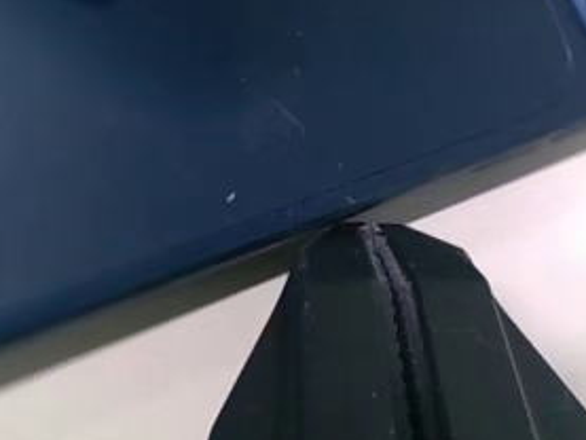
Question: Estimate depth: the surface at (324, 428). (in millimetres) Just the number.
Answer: 63

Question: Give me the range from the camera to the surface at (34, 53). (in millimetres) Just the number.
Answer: 82

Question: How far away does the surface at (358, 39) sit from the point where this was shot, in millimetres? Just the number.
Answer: 95

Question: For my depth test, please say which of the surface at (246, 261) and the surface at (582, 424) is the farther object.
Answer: surface at (246, 261)

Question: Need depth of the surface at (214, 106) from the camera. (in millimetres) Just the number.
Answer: 87

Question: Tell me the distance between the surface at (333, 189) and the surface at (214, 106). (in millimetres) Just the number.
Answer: 16

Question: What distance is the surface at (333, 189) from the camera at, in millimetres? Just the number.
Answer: 91

